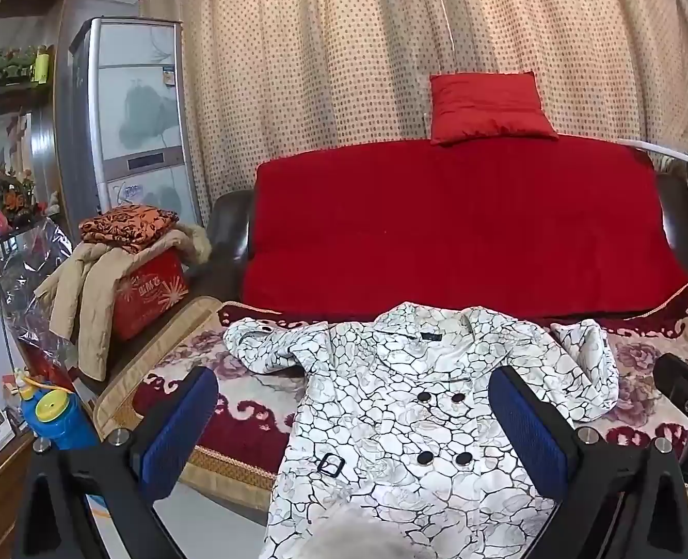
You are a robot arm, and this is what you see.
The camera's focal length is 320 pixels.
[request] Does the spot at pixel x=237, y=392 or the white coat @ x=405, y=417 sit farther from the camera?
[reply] the spot at pixel x=237, y=392
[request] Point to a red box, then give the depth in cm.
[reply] x=152, y=293, 81.3cm
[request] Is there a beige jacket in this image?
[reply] yes
